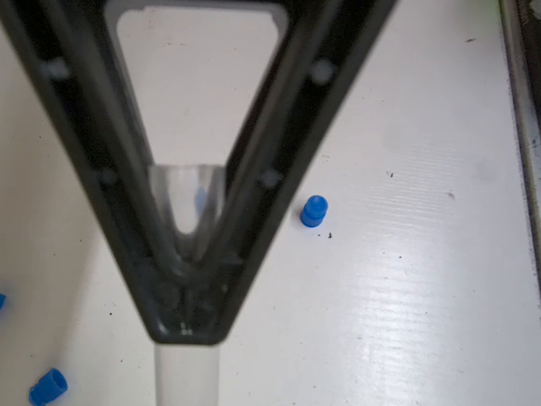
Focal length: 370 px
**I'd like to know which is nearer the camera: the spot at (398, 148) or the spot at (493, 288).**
the spot at (493, 288)

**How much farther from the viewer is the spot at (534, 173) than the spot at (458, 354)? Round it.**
~7 centimetres

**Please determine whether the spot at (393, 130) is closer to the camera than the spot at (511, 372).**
no

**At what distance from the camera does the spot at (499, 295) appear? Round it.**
~27 centimetres

